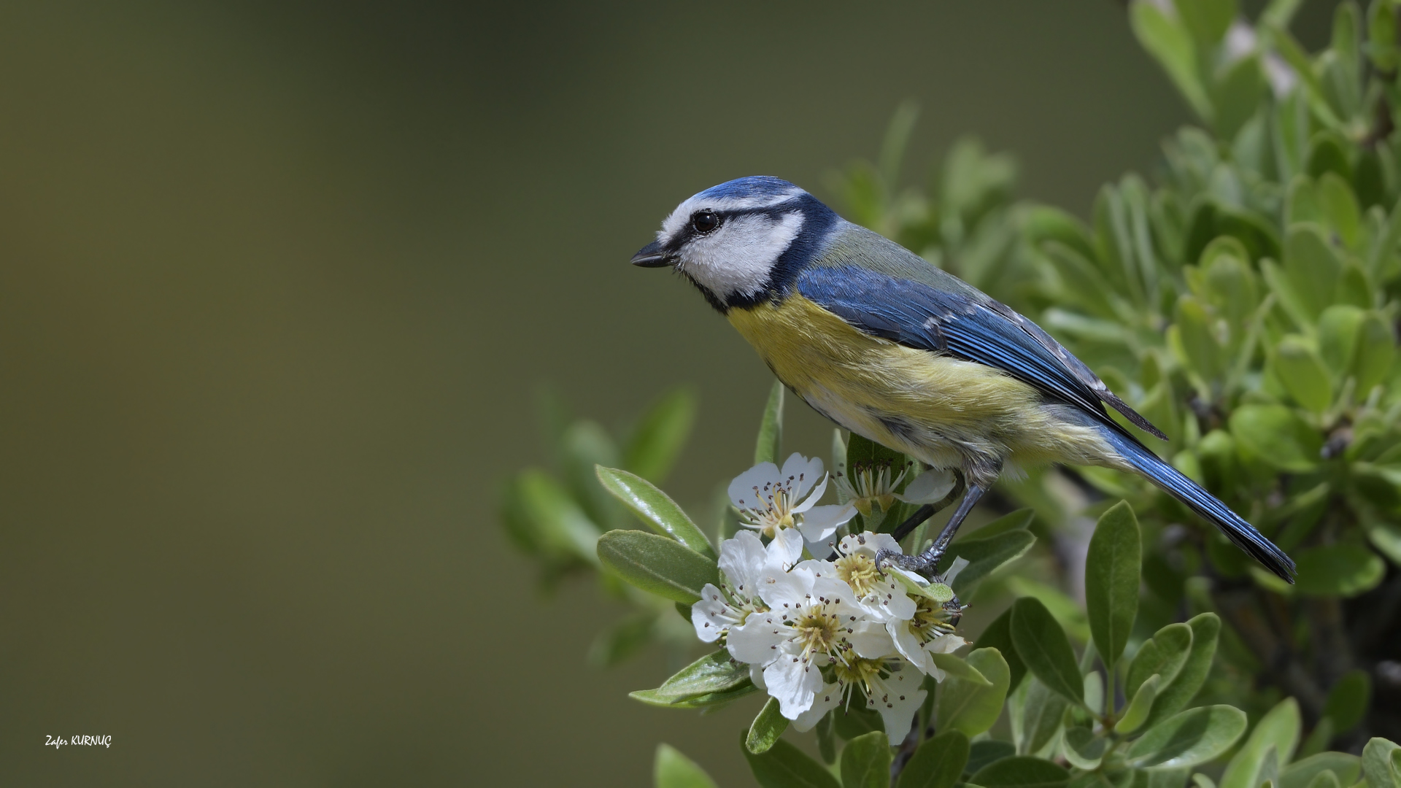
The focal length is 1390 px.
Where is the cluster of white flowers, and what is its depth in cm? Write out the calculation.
Position in the image: (823, 603)
Endpoints: (730, 485), (912, 716)
Apparent size = √((912 − 730)² + (716 − 485)²) = 294 px
Actual size ≈ 4.1 cm
Distance = focal length × actual size ÷ apparent size = 1390 × 4.1 ÷ 294 = 19.4 cm
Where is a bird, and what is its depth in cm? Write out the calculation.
Position in the image: (912, 355)
Endpoints: (671, 214), (1294, 573)
Apparent size = √((1294 − 671)² + (573 − 214)²) = 719 px
Actual size ≈ 13.0 cm
Distance = focal length × actual size ÷ apparent size = 1390 × 13.0 ÷ 719 = 25.1 cm
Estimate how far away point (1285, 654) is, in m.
0.262
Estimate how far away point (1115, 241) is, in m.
0.283
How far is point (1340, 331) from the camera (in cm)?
24.2
